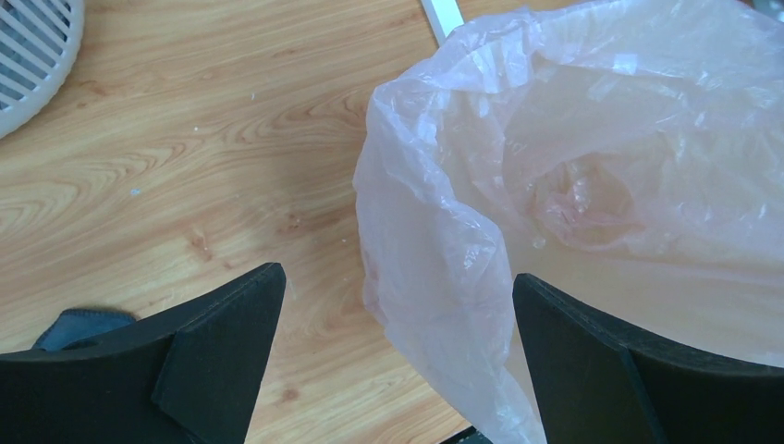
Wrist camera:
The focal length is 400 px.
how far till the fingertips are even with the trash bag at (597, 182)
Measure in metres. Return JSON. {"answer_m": 0.16}
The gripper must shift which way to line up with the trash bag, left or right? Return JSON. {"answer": "right"}
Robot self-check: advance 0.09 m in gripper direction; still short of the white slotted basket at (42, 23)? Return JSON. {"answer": true}
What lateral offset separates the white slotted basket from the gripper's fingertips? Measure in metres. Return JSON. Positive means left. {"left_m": 0.27}
